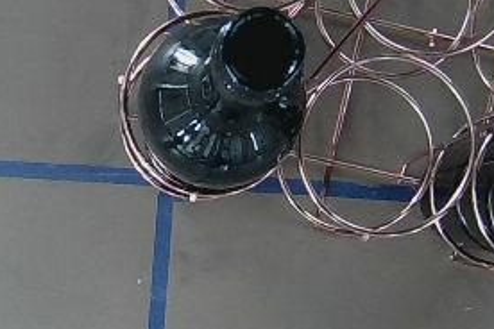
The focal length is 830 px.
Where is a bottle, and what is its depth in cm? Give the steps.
Position in the image: (235, 140)
Edge pixels: (138, 102), (304, 97)
Size in pixels = sqrt((304 - 138)^2 + (102 - 97)^2) = 166 px
True size ≈ 7.0 cm
Distance = focal length * true size / size in pixels = 830 * 7.0 / 166 = 35.0 cm
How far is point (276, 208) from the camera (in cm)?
51.2
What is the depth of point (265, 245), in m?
0.513
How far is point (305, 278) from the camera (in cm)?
51.5
